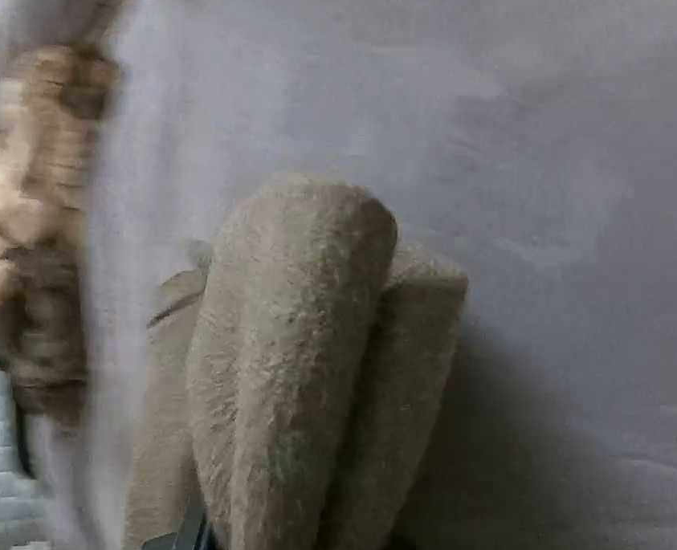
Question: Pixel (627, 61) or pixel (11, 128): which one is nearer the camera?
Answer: Pixel (627, 61)

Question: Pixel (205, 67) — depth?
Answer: 28.4 cm

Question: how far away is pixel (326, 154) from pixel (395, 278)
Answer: 10.5 cm

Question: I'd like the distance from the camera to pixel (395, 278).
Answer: 10.3 cm

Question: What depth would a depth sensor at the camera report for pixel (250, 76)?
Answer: 24.0 cm

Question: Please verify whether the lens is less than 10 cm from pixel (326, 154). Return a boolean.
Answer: False

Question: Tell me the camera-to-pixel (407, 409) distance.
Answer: 9.4 cm

